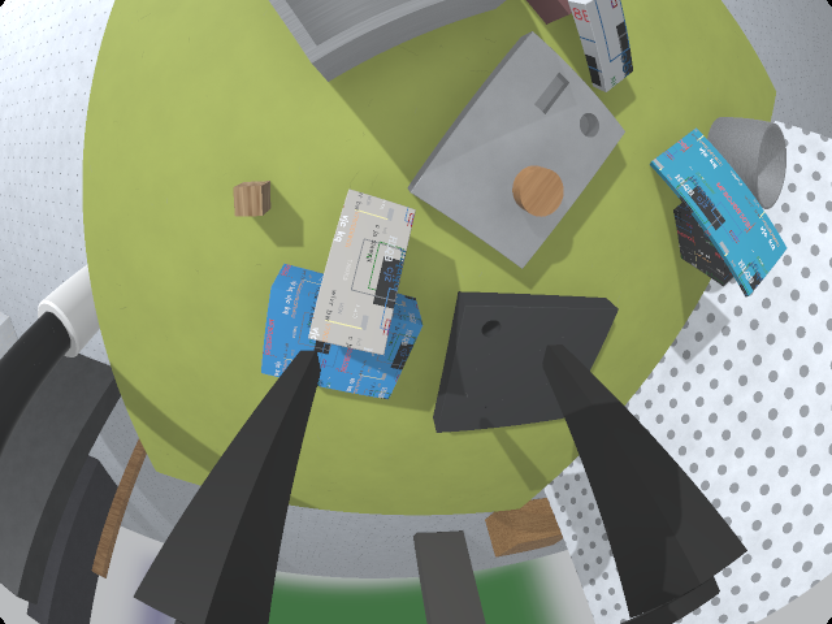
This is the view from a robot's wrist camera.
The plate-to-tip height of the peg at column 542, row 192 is 15 millimetres.
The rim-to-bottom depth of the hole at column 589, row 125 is 16 millimetres.
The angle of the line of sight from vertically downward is 33 deg.
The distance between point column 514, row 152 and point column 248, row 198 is 202 millimetres.
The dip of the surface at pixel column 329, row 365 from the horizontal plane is 0 deg.
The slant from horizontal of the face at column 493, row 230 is 0 deg.
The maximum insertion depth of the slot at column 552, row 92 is 8 millimetres.
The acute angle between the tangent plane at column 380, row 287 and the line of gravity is 52 deg.
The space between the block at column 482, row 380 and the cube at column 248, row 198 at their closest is 183 millimetres.
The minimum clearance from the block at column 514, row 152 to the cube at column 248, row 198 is 111 millimetres.
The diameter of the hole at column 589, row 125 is 21 millimetres.
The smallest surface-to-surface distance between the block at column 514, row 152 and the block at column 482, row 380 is 36 millimetres.
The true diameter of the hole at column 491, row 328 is 20 millimetres.
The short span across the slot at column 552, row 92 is 12 millimetres.
